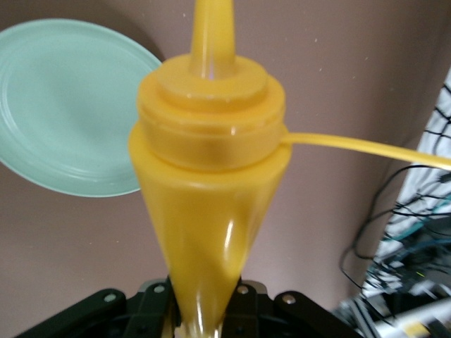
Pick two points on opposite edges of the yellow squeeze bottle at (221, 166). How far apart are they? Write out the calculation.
Actual span: about 4.6 cm
Endpoints: (137, 176), (290, 158)
Apparent span = sqrt((290 - 137)^2 + (176 - 158)^2) = 154 px
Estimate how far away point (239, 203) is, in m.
0.073
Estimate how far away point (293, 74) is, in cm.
32.2
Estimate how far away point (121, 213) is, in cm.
40.4
